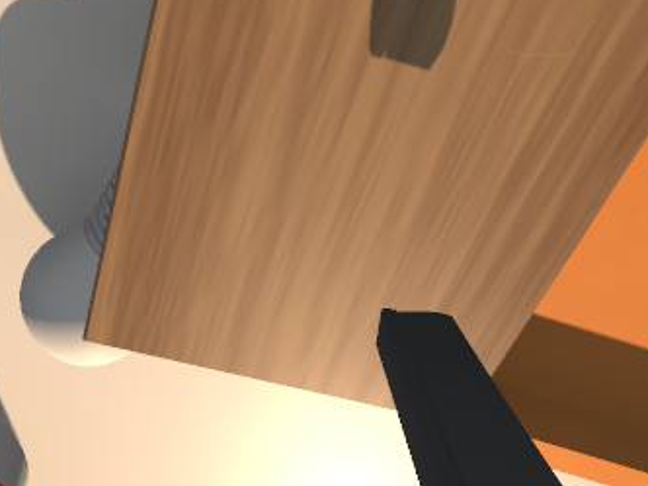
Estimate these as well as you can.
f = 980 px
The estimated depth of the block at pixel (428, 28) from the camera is 101 millimetres.
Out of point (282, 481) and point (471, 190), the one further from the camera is point (282, 481).
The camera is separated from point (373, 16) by 100 millimetres.
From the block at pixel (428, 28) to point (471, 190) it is 22 millimetres.
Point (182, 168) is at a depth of 112 millimetres.
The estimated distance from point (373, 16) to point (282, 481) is 185 millimetres.
